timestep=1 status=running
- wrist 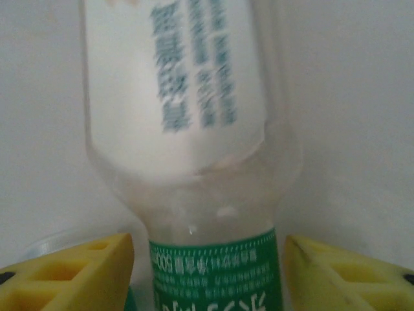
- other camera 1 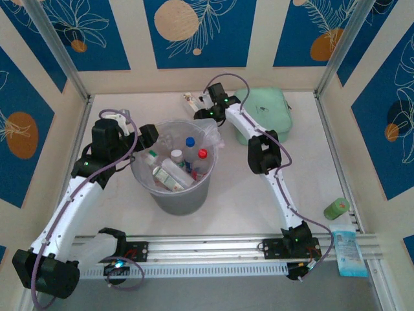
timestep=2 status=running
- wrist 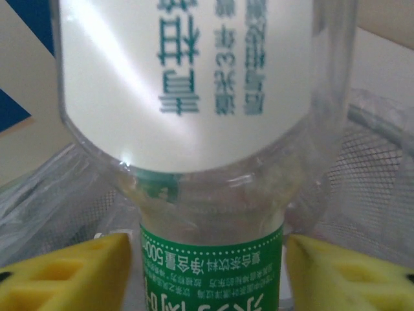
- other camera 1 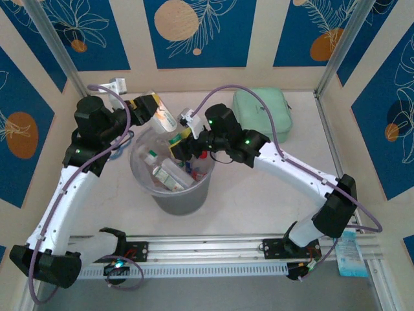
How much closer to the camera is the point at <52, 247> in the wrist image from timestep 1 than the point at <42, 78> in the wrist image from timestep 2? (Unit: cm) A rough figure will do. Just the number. 37
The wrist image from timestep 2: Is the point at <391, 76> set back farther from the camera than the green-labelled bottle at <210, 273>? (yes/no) Yes
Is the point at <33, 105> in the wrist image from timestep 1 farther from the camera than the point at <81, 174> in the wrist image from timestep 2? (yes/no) No
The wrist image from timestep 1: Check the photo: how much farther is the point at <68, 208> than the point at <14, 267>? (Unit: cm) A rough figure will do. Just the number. 7
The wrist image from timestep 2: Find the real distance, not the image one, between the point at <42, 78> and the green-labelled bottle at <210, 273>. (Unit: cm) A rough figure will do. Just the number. 58
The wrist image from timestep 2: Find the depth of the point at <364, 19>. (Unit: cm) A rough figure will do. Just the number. 60
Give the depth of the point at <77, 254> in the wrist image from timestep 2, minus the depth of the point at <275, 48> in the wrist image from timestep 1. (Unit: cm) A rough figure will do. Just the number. -4
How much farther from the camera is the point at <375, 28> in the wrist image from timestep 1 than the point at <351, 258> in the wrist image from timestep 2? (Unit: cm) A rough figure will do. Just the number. 3
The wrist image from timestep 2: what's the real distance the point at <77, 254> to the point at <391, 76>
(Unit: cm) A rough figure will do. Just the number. 60
